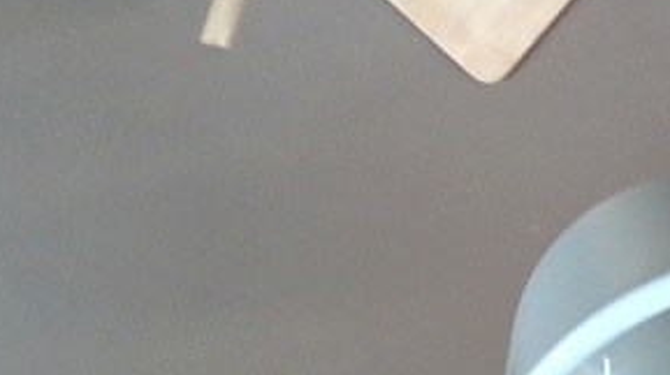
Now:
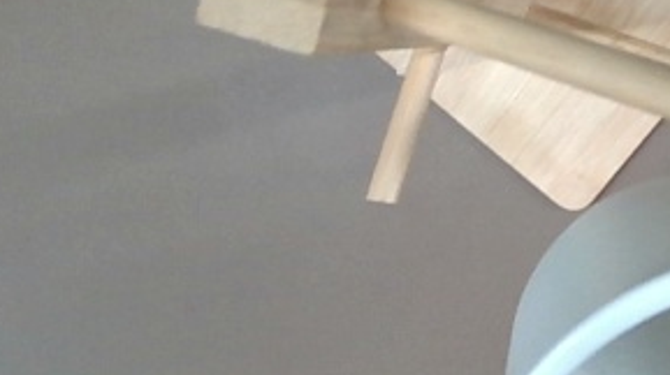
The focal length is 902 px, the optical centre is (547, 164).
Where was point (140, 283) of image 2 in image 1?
[84, 139]
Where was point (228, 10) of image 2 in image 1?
out of view
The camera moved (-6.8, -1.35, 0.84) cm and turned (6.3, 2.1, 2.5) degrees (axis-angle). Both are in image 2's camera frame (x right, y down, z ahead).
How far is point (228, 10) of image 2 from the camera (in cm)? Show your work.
Match in image 1: out of view, so can't triangulate
Depth ≈ 16.9 cm
